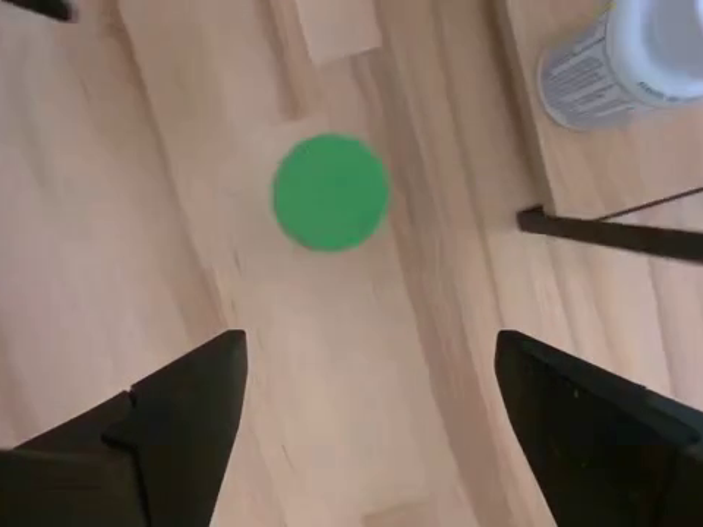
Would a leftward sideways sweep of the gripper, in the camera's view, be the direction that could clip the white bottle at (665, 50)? No
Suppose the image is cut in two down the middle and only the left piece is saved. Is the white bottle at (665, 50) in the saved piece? No
